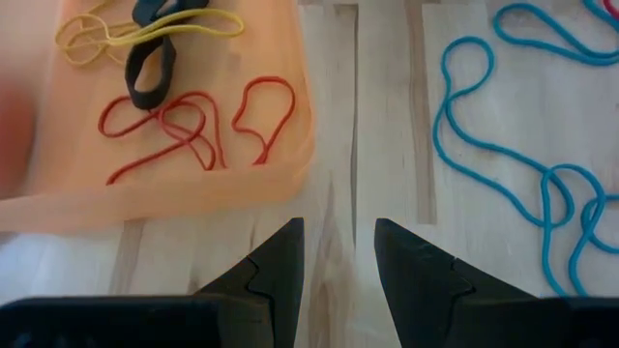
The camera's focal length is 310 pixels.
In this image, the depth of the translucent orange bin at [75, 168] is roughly 19cm.
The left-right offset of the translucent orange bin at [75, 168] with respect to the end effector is 15cm left.
